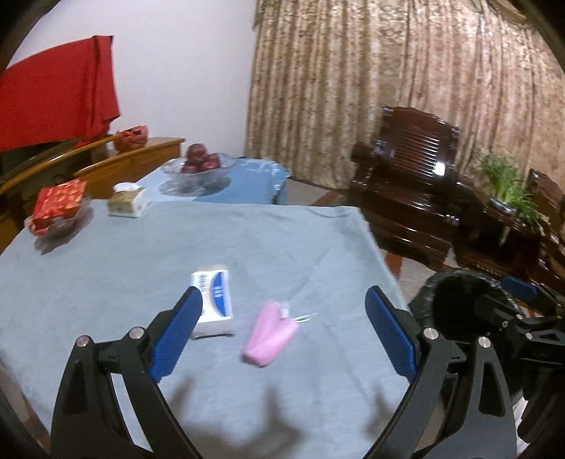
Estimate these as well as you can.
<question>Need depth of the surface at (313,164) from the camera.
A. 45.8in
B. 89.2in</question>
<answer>B</answer>
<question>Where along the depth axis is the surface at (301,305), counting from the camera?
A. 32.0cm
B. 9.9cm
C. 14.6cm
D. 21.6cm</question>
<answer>A</answer>
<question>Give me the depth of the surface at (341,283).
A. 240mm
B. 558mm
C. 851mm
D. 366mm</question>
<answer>D</answer>
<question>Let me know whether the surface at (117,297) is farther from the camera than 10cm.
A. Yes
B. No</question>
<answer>A</answer>
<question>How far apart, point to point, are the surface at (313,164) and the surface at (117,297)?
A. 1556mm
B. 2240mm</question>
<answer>B</answer>
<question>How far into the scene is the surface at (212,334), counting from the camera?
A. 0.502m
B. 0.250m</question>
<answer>B</answer>
